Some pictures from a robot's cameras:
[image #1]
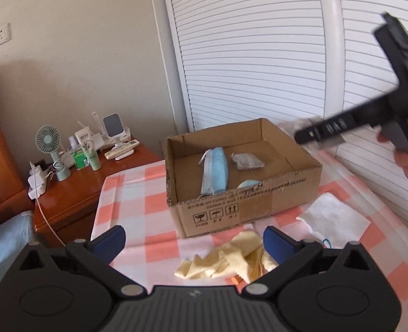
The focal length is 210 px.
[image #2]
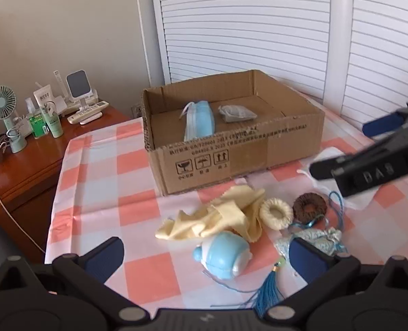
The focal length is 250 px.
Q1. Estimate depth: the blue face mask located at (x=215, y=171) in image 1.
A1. ~40.8 centimetres

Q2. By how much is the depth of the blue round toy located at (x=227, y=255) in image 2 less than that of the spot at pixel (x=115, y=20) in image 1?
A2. 51.9 centimetres

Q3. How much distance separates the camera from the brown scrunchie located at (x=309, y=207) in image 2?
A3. ~30.2 centimetres

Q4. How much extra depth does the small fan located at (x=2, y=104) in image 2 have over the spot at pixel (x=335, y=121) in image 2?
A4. ~9.4 centimetres

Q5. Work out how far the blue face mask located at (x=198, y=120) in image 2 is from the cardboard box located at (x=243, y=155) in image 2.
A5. ~12.8 centimetres

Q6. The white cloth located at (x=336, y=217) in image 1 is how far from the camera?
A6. ~30.5 centimetres

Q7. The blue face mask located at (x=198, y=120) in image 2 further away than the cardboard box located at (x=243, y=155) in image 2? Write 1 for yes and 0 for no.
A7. 1

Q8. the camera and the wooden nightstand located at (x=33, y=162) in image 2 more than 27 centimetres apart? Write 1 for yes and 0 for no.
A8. 1

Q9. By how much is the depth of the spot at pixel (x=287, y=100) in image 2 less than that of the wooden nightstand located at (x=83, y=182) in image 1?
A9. 20.3 centimetres

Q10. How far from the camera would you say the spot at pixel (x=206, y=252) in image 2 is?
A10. ~23.0 centimetres

